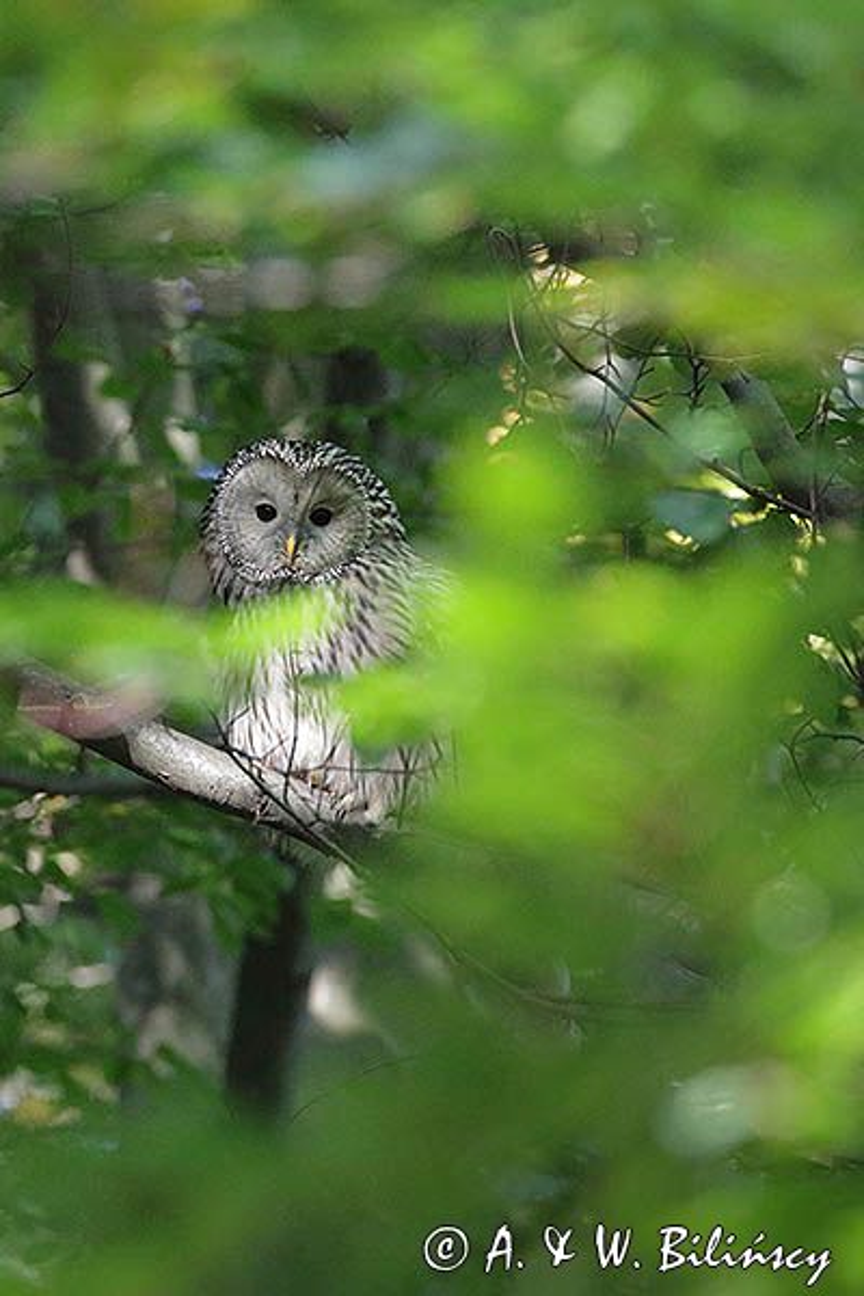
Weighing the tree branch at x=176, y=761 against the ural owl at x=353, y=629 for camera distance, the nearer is the tree branch.
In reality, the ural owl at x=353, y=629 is 0.20m wide.
